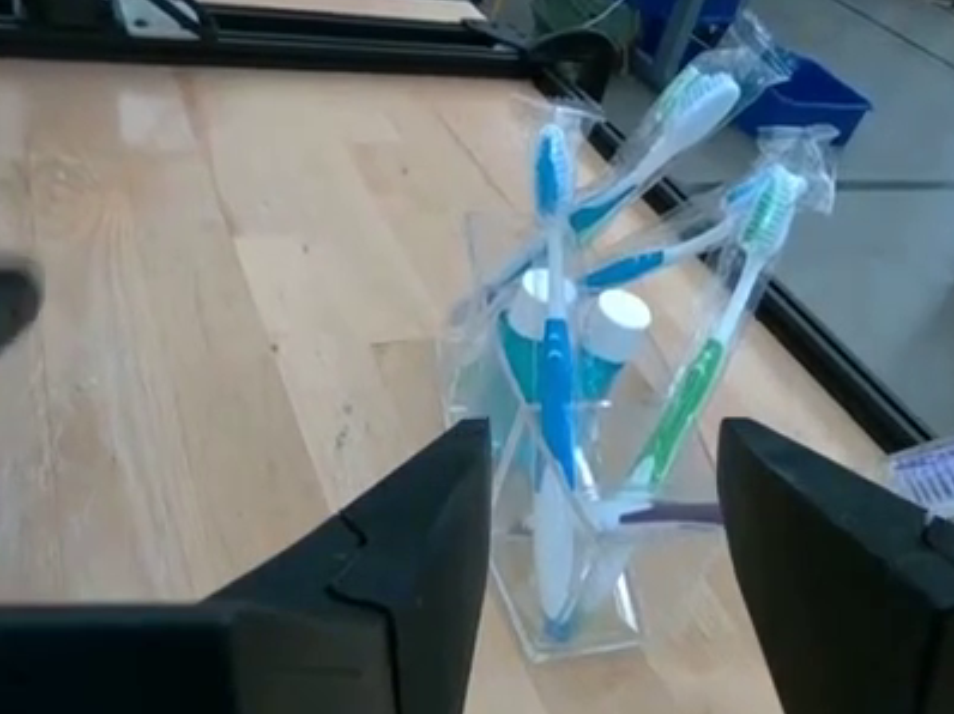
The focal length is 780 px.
Sideways adjustment for the white cap seen at (617, 322)? Use a full sentence. Measured sideways from the fingers, the position of the white cap seen at (617, 322) is 0.9 inches right.
Give the horizontal offset in the image from the fingertips to the pale toothbrush seen at (768, 224). Use a full sentence. The off-center distance of the pale toothbrush seen at (768, 224) from the gripper centerline is 2.9 inches right.
How far is the pale toothbrush seen at (768, 224) from me, looking through this camera? Use a full sentence. The camera depth at the pale toothbrush seen at (768, 224) is 10.7 inches.
Along the gripper's pointing direction, would the white cap seen at (617, 322) lie beyond a 5 inches advance? True or false? true
